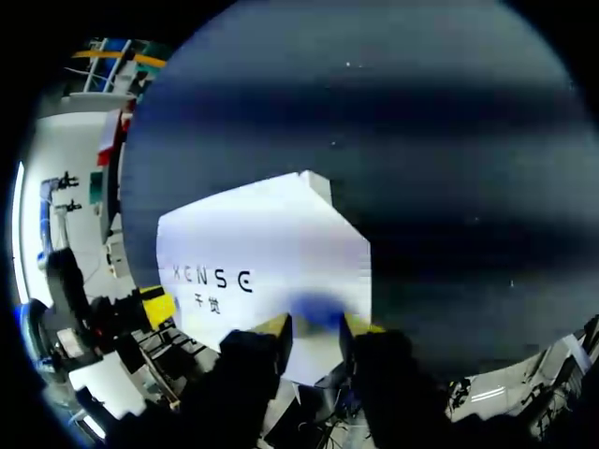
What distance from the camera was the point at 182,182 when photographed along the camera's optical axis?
216 millimetres

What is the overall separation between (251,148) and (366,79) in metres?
0.118

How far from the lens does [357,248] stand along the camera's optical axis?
0.100 meters

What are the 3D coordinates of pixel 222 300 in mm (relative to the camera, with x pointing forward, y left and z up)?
(146, 76, -51)

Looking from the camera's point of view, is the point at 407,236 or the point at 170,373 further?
the point at 170,373

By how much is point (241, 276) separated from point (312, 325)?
61mm

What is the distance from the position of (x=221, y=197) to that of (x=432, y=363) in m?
0.225

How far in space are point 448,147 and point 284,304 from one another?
6.09 inches

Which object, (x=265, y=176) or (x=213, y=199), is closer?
(x=213, y=199)

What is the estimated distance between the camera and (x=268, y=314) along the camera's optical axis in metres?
0.127

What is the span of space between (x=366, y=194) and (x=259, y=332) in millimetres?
108

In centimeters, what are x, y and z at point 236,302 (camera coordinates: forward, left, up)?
(13.9, 6.0, -4.9)

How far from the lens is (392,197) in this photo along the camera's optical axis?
0.123 metres

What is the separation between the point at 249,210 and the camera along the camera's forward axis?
0.404ft

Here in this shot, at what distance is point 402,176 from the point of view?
117 mm

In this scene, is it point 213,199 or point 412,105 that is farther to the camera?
point 213,199

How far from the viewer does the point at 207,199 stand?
0.141m

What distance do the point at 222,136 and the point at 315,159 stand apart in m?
0.119

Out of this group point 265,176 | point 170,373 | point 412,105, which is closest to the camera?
point 412,105

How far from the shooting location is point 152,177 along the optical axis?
264mm

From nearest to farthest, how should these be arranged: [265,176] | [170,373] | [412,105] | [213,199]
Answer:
[412,105] → [213,199] → [265,176] → [170,373]

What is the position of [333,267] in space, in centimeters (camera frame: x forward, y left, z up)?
(10.5, -1.1, -1.5)

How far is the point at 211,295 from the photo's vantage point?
151 mm
